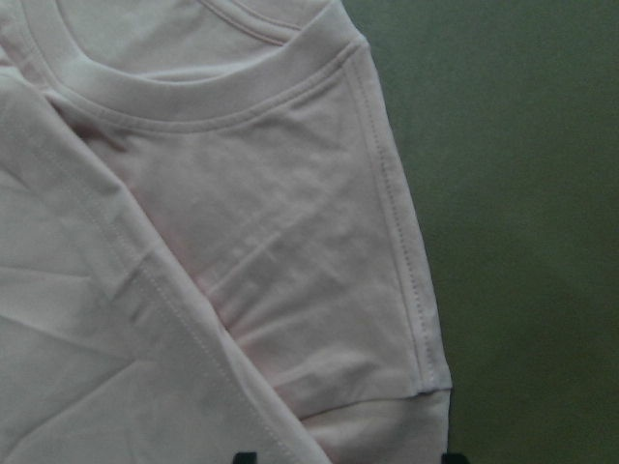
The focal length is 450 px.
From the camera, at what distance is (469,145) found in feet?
0.54

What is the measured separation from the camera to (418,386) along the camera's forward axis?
158mm

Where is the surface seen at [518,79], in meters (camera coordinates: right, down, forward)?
(0.076, -0.055, 0.163)

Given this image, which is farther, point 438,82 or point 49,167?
point 49,167

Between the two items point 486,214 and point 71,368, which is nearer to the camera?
point 486,214

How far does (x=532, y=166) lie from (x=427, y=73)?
0.170 ft

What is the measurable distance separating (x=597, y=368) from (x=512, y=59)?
0.11 metres

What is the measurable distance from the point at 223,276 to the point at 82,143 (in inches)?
3.31

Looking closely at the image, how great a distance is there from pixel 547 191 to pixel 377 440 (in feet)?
0.35

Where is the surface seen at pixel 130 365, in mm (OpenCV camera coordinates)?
(-72, 54, 177)

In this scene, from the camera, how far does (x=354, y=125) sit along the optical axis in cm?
17.2

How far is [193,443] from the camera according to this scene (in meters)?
0.17

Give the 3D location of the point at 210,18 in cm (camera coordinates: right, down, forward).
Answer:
(-4.2, -9.0, 18.9)

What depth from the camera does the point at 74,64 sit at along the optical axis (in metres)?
0.20

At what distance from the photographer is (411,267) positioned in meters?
0.16

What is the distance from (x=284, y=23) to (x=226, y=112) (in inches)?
1.70

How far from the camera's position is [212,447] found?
0.553 feet

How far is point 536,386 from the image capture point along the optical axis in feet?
0.50

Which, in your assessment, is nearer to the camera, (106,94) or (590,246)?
(590,246)

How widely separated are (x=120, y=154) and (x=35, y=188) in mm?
41

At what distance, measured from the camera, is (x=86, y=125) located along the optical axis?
7.56 inches
